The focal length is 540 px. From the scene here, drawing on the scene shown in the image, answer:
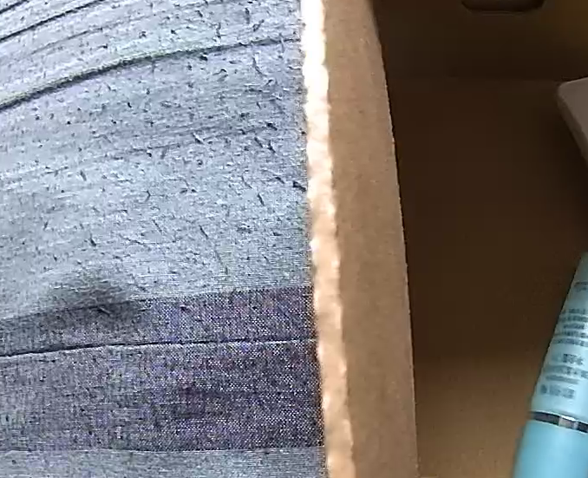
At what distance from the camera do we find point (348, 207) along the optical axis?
7.2cm

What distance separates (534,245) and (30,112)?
223 mm

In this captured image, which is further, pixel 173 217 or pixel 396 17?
pixel 173 217

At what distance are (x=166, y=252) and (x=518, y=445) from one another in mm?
138

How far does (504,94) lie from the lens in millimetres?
184

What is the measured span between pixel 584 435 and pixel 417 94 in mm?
129

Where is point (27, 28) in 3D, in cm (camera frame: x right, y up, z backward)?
(-14.6, 12.1, -25.0)

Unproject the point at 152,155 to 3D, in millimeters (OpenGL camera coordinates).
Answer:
(-56, 34, -206)

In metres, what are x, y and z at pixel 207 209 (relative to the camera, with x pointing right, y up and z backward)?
(-0.031, 0.011, -0.194)

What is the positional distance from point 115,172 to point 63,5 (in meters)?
0.120

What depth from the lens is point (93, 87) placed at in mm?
224

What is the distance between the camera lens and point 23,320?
0.197 meters

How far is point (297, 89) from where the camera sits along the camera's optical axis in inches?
7.96

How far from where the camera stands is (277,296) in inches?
7.04

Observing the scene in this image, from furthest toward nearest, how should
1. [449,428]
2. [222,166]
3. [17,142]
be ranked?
[17,142] > [222,166] > [449,428]

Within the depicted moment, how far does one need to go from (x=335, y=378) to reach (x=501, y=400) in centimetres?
11.6

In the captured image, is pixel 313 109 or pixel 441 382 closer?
pixel 313 109

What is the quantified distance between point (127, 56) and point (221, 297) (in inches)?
4.86

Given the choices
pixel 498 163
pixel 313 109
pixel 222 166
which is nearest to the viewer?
pixel 313 109

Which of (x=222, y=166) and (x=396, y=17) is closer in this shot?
(x=396, y=17)

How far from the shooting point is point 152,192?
201mm

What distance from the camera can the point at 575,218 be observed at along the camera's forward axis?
0.166m

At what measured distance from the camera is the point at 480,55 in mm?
177
